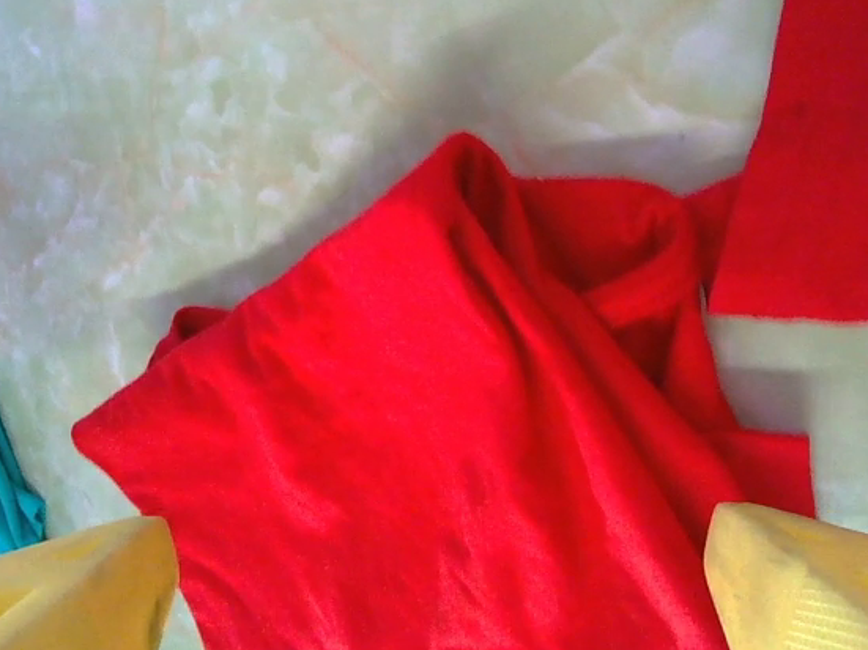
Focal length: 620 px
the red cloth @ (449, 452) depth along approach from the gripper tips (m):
0.083
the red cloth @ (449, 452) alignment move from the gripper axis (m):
0.005 right / 0.050 down
